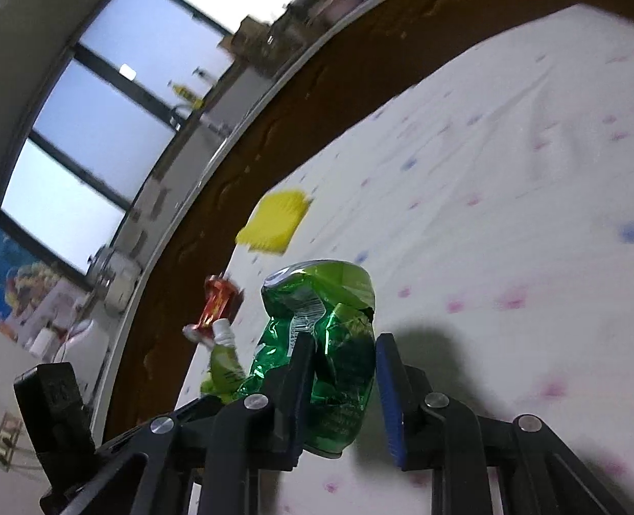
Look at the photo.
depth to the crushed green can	0.1 metres
